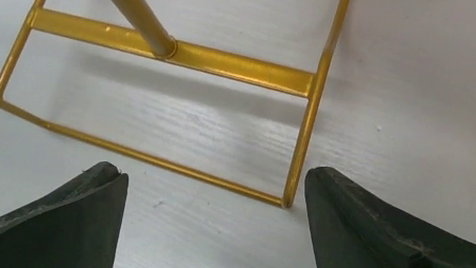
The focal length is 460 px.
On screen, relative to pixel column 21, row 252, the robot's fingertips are higher.
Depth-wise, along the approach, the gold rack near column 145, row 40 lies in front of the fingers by 7.1 centimetres.
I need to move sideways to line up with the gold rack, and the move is 3.0 centimetres to the left.
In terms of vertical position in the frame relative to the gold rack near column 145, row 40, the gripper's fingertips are further down.
